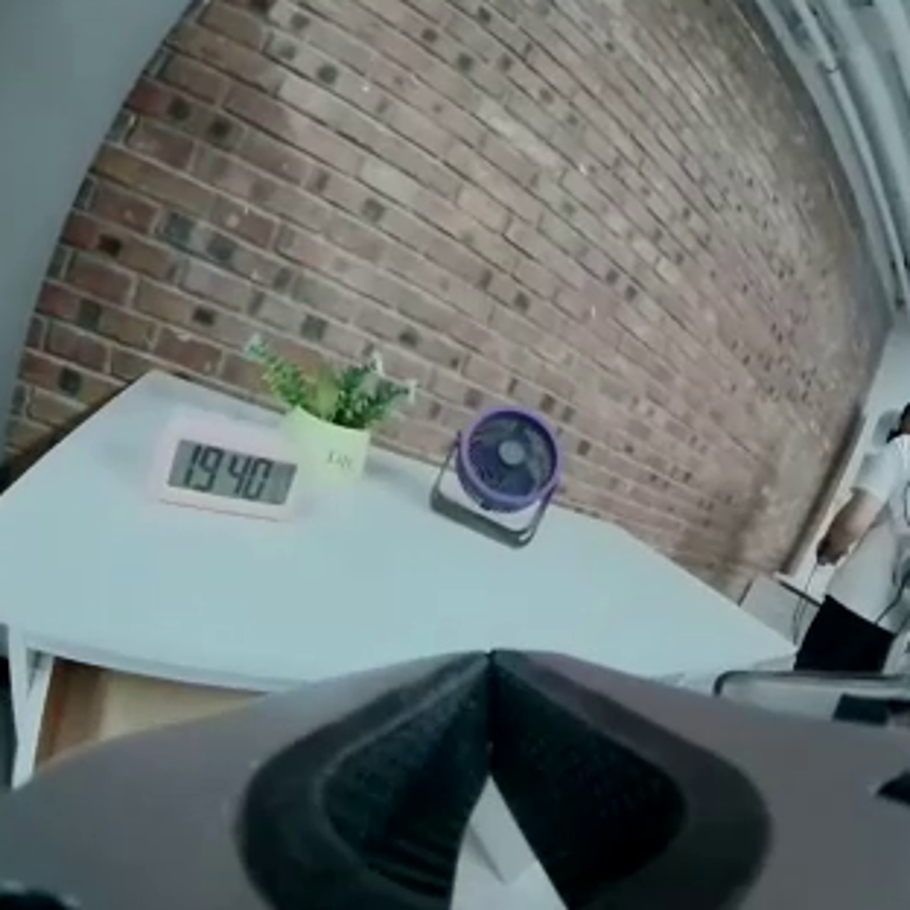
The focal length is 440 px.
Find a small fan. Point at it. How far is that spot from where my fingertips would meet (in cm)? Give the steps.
Where the fingertips would meet: pixel (515, 645), depth ≈ 11.0 cm
Small fan: pixel (497, 482), depth ≈ 61.2 cm
Ahead = object depth − fingertip depth = 61.2 − 11.0 = 50.2 cm
Right of the fingertips ≈ 0.8 cm
Down from the fingertips ≈ 0.2 cm
Distance = √(ahead² + right² + down²) = √(50.2² + 0.8² + 0.2²) = 50.2 cm
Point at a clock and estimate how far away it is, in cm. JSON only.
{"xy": [211, 462], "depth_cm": 32.7}
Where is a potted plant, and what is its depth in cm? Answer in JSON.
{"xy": [336, 403], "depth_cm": 54.4}
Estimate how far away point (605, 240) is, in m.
0.950
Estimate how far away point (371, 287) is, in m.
0.749
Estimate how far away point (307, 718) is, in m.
0.063
